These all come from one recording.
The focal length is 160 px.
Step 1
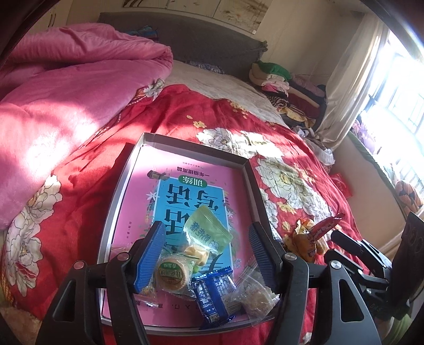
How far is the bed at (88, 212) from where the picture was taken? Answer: 18.0 cm
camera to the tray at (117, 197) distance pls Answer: 18.8 cm
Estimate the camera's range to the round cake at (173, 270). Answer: 14.6 cm
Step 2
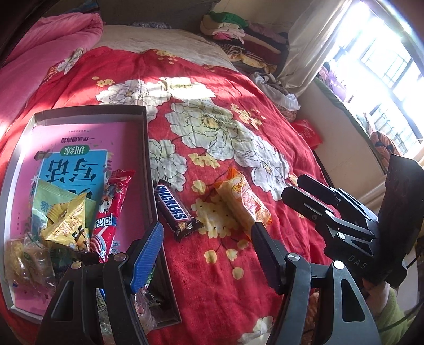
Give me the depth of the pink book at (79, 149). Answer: 18.3 cm
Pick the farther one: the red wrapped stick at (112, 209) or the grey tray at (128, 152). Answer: the grey tray
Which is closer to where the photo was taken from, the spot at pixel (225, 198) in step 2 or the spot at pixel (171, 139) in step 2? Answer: the spot at pixel (225, 198) in step 2
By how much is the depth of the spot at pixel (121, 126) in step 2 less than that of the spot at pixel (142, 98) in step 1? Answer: 17.1 cm
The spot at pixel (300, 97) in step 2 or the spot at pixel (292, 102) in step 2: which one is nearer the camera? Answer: the spot at pixel (292, 102) in step 2
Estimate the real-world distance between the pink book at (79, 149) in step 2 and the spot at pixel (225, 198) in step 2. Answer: 22.7 cm
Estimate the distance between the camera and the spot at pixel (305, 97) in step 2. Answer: 133.4 cm
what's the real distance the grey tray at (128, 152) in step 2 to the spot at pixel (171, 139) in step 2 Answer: 7.7 cm
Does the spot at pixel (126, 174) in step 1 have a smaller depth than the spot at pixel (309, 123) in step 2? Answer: yes
